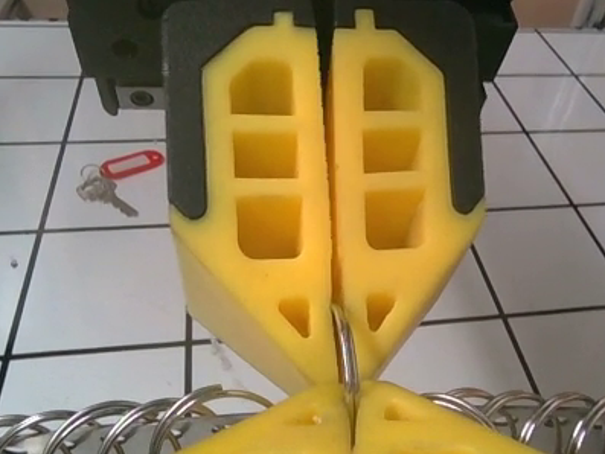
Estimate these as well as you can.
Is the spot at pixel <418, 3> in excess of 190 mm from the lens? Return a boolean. False
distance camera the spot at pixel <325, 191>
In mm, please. 100 mm.
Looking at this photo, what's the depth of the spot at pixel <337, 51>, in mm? 105 mm.
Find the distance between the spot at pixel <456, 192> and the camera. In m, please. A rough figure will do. 0.10 m.
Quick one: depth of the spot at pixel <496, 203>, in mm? 470 mm.
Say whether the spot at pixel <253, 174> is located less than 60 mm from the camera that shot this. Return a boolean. False
